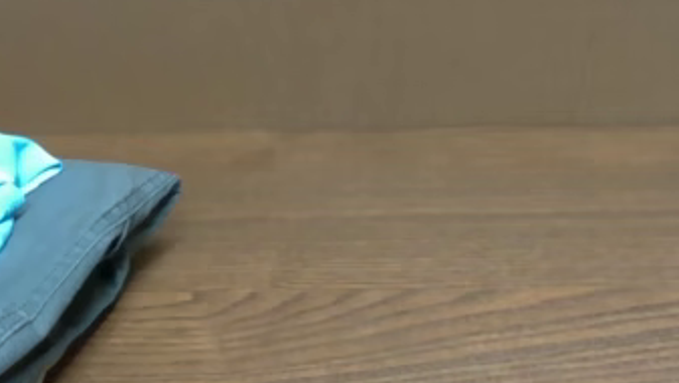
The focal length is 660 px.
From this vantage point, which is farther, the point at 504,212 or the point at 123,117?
the point at 123,117

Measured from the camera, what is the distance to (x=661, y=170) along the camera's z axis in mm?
536

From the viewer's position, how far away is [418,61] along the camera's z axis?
0.59 metres

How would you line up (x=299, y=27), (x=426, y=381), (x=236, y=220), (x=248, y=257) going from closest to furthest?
(x=426, y=381), (x=248, y=257), (x=236, y=220), (x=299, y=27)

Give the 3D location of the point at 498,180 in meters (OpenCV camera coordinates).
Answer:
(0.128, -0.009, 0.527)

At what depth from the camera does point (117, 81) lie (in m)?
0.60

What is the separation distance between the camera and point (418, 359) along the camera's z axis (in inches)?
13.69

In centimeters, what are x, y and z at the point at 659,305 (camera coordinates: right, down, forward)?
(19.0, 6.8, 38.4)

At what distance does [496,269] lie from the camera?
1.377ft

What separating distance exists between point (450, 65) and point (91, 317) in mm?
378

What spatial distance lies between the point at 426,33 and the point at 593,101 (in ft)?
0.56

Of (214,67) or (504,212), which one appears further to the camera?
(214,67)

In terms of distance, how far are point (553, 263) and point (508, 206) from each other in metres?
0.07

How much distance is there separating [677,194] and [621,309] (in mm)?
166

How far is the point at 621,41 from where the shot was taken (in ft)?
1.90

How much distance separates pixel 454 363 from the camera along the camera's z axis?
0.34 meters

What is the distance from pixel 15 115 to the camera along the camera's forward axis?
615 mm

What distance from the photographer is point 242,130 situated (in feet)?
2.04

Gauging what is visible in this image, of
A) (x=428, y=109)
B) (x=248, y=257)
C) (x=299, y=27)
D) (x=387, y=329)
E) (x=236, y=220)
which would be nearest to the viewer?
(x=387, y=329)

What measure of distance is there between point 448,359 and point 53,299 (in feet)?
0.66

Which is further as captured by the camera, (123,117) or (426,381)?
(123,117)

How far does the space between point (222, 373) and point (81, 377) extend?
0.07 metres

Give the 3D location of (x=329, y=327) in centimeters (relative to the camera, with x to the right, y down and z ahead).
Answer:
(-0.6, 7.8, 37.2)
